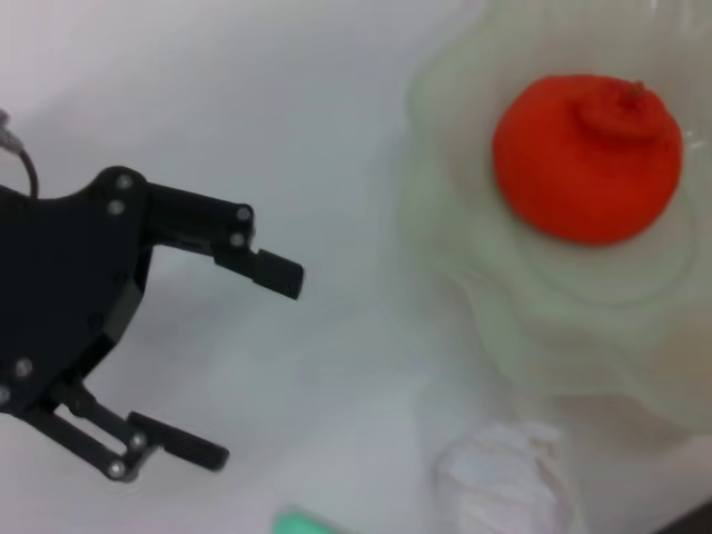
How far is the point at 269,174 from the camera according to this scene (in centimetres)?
35.6

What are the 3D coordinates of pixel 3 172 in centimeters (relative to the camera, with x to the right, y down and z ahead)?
(-18.8, -5.0, 35.6)

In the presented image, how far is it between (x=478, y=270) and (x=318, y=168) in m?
0.101

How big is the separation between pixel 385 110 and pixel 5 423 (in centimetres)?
24.3

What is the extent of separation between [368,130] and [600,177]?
4.97 inches

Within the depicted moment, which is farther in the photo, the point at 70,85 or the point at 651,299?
the point at 70,85

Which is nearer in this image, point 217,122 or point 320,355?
point 320,355

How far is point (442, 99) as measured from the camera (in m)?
0.322

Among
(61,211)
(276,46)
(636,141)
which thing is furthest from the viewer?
(276,46)

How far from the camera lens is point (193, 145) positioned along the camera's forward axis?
1.190 feet

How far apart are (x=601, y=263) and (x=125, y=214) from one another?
234 millimetres

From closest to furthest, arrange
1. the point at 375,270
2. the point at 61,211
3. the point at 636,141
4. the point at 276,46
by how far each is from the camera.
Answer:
the point at 61,211
the point at 636,141
the point at 375,270
the point at 276,46

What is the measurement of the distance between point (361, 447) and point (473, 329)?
77mm

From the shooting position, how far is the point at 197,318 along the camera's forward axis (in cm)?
32.7

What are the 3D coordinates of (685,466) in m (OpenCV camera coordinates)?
(0.143, 0.088, 0.301)

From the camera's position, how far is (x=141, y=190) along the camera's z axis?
0.629 feet

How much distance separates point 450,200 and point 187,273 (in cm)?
13.4

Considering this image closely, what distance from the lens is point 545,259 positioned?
333mm

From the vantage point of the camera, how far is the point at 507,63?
1.090ft

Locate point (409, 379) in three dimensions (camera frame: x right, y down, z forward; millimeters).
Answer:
(22, 52, 315)

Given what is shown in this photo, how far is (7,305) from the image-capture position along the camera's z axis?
17.6 centimetres

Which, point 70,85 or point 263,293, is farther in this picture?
point 70,85

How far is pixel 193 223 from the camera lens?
20.0 cm
